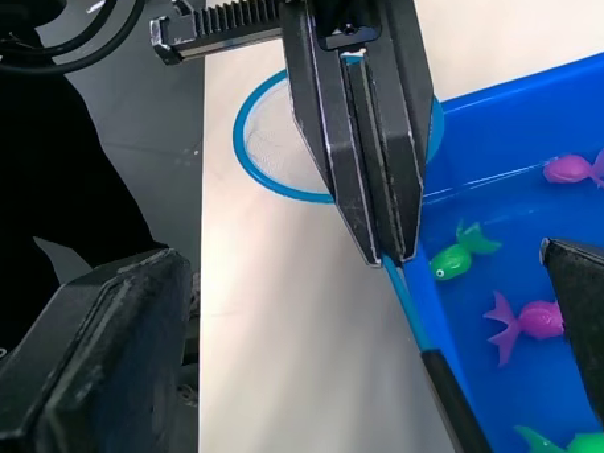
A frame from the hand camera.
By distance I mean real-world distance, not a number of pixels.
From the point at 545,180 to the point at 452,190 it is 5.1 centimeters.
Between the point at 542,91 and the point at 221,174, the distance is 23.4 centimeters.
Measured from the camera, the point at 452,190 is 29.3 centimeters away.
Looking through the camera, the point at 542,202 is about 27.3 centimeters away.
